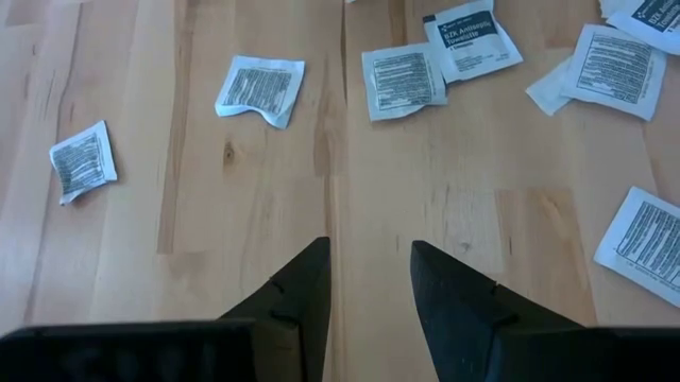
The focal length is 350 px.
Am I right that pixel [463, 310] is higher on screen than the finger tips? no
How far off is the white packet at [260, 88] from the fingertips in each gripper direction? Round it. 7 cm left, 4 cm up, 16 cm forward
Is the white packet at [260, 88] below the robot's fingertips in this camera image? no
